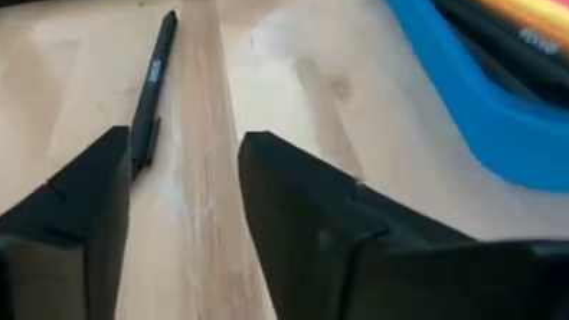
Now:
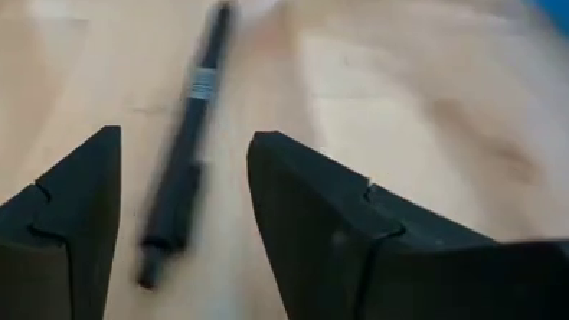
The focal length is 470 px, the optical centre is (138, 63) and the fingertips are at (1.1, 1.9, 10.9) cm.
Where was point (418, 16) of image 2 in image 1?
[302, 3]
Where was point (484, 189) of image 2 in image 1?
[321, 111]
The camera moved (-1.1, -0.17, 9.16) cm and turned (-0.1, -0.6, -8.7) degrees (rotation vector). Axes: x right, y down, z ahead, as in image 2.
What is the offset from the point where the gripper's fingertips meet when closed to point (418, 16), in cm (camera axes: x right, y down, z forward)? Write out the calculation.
Same point in image 1: (302, 3)
Lens distortion: small
Without the rotation = (302, 3) rotated by (0.1, 0.6, 8.7) degrees = (315, 28)
Disparity in x = 315 - 418 = -103 px
Pixels from centre = 315 - 138 = 177 px
Depth = (focal length × move right - pixels from centre × move ahead) / disparity = (470 × (-1.1) - 177 × 9.16) / (-103) = (-517 - 1621.32) / (-103) = -2138.32 / (-103) = 20.8 cm
Right of the camera = (x - centre x) × depth / focal length = (418 - 138) × 20.8 / 470 = 12.4 cm
Down from the camera = (y - centre y) × depth / focal length = (16 - 63) × 20.8 / 470 = -2.1 cm
From the fingertips = (right, down, depth) - fingertips = (12.4, -2.1, 20.8) - (1.1, 1.9, 10.9) = (11.3, -4.0, 9.9) cm
Between the fingers? no
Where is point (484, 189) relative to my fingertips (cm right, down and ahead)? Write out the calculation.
Same point in image 1: (321, 111)
Lens distortion: small
Without the rotation = (321, 111) rotated by (0.1, 0.6, 8.7) degrees = (317, 138)
Disparity in x = 317 - 484 = -167 px
Pixels from centre = 317 - 138 = 179 px
Depth = (focal length × move right - pixels from centre × move ahead) / disparity = (470 × (-1.1) - 179 × 9.16) / (-167) = (-517 - 1639.64) / (-167) = -2156.64 / (-167) = 12.9 cm
Right of the camera = (x - centre x) × depth / focal length = (484 - 138) × 12.9 / 470 = 9.5 cm
Down from the camera = (y - centre y) × depth / focal length = (189 - 63) × 12.9 / 470 = 3.5 cm
From the fingertips = (right, down, depth) - fingertips = (9.5, 3.5, 12.9) - (1.1, 1.9, 10.9) = (8.4, 1.6, 2.0) cm
Between the fingers? no
